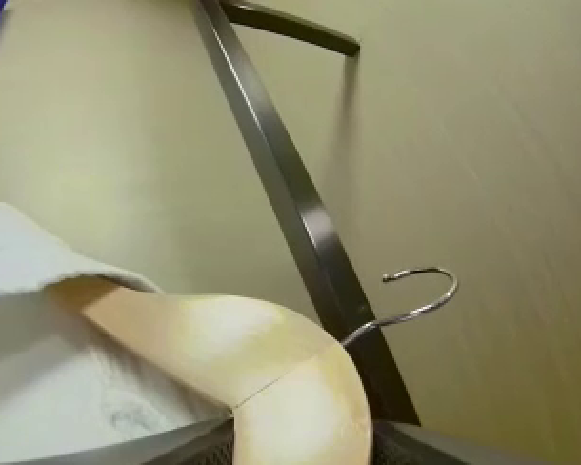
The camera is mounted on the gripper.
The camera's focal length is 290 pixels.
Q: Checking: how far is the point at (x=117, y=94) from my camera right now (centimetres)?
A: 47.3 centimetres
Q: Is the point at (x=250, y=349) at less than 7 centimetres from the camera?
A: no
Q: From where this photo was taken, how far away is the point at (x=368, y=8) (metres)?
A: 0.301 metres
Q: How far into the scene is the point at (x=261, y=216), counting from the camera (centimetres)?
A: 49.0 centimetres
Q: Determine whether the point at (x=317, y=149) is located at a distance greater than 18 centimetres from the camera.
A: yes
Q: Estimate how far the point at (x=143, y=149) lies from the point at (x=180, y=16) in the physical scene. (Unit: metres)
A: 0.524 metres
